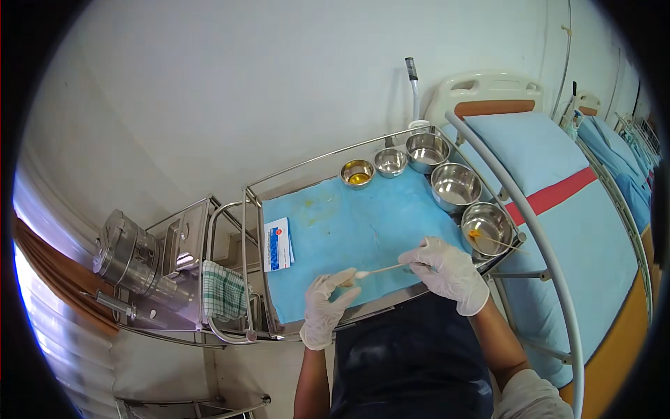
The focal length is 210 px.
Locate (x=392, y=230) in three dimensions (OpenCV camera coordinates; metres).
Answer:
(0.109, 0.038, 0.447)

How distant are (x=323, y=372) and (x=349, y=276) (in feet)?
0.690

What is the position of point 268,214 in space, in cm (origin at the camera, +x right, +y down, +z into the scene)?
(-19.4, 0.4, 54.5)

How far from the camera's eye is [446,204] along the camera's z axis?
0.432m

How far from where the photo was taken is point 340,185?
0.545 meters

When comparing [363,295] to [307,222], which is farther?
[307,222]

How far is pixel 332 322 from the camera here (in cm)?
33.1

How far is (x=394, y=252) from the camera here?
1.379ft

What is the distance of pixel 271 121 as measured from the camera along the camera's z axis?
1026mm

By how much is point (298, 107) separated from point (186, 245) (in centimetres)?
82.6

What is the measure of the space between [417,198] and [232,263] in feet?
4.688

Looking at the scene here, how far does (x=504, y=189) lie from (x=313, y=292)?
0.518 m

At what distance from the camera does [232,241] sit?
141.1cm

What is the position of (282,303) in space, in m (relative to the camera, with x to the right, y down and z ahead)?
(-0.125, 0.190, 0.408)

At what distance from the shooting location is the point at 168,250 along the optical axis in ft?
1.850

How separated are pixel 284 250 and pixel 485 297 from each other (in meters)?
0.407

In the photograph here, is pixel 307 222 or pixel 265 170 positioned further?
pixel 265 170

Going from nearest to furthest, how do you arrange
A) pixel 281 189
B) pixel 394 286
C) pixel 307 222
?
pixel 394 286
pixel 307 222
pixel 281 189

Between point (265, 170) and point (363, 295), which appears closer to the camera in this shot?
point (363, 295)

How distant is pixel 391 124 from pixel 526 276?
2.765 feet

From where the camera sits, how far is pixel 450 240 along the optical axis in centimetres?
40.5

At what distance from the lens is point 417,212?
17.96 inches

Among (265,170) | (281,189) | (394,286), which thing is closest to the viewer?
(394,286)
